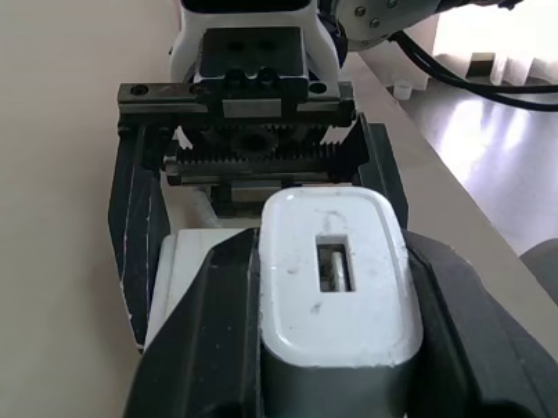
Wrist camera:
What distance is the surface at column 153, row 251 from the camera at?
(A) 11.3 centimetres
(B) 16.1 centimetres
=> B
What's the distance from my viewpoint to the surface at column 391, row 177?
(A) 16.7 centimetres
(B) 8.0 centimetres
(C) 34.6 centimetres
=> A
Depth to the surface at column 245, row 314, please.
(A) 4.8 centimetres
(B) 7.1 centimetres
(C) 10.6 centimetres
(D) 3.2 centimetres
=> B
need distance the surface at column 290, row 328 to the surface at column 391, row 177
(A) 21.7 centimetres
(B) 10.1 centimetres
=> B
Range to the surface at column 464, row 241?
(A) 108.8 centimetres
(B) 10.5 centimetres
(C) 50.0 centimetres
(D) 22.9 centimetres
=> D
